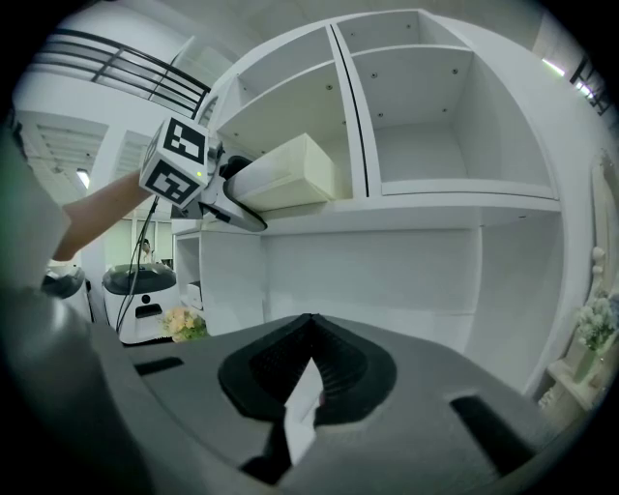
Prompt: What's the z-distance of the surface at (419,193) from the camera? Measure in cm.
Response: About 12.9 cm.

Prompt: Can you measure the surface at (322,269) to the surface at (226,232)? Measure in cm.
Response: About 31.2 cm.

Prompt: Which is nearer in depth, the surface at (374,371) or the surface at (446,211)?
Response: The surface at (374,371).

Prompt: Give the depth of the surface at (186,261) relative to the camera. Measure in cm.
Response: About 48.5 cm.

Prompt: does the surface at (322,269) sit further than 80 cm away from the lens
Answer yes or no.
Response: No.

